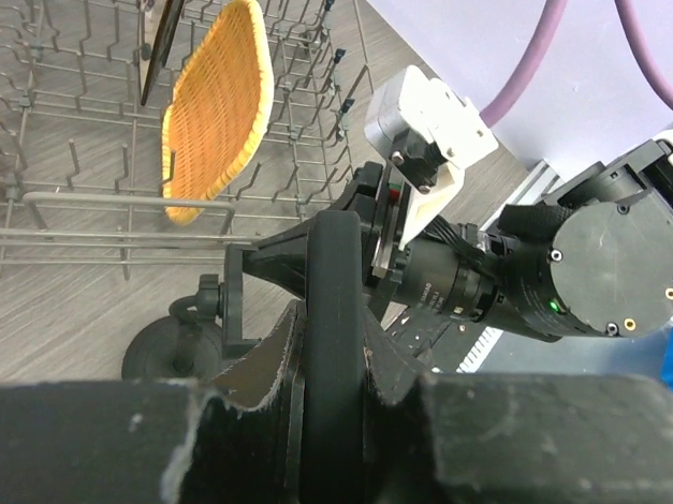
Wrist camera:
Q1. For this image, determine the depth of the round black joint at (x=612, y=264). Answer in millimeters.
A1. ~170mm.

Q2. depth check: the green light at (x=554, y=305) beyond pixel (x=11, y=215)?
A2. No.

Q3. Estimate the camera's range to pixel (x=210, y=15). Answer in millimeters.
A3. ~640mm.

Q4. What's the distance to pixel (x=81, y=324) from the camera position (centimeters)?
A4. ~42.4cm.

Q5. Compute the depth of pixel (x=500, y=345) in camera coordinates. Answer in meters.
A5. ~0.608m.

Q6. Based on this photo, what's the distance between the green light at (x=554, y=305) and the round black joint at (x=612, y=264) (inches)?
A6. ~1.1in.

